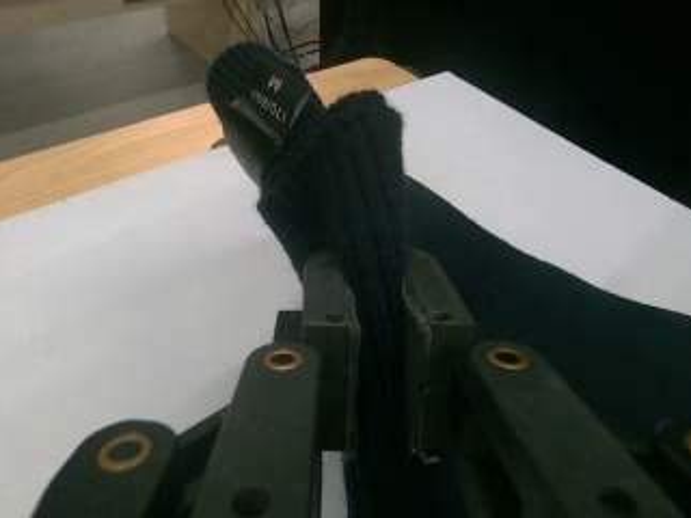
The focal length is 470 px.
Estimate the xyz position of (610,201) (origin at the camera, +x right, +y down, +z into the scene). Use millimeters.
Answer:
(207, -45, 379)

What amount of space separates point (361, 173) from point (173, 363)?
181 millimetres

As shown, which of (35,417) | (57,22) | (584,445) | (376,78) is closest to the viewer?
(584,445)

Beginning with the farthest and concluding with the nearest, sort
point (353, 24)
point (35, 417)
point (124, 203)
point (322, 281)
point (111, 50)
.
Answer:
1. point (111, 50)
2. point (353, 24)
3. point (124, 203)
4. point (35, 417)
5. point (322, 281)

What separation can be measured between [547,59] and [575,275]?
3.327ft

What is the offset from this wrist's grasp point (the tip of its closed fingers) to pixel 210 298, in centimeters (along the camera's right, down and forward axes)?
(-8.1, 1.6, 15.2)

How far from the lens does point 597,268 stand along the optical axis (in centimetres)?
32.4

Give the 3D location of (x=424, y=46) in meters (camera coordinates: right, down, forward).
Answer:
(0.241, -0.657, 1.460)

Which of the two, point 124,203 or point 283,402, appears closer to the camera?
point 283,402

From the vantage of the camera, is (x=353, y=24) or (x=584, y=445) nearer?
(x=584, y=445)

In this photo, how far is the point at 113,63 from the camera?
165.2 cm

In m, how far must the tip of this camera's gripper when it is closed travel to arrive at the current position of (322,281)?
0.026

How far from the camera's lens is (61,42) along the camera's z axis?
171.8 cm

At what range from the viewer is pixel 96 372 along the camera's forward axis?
227 millimetres

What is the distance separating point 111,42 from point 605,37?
5.531ft

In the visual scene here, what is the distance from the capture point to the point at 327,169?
0.095m

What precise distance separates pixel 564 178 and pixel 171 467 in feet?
1.323

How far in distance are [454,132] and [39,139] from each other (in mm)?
1354

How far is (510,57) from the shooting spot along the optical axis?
122.8cm

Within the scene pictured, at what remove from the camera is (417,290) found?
0.286ft

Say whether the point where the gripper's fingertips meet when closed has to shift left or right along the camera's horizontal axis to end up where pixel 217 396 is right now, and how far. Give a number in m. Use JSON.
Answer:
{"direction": "left", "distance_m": 0.066}

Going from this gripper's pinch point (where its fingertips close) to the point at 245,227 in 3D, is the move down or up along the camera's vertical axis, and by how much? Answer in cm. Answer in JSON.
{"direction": "up", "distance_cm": 2.8}

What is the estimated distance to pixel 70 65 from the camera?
1606 millimetres

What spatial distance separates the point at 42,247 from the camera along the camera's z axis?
0.275 m

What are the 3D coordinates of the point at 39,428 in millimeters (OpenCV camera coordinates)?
(-140, 78, 205)
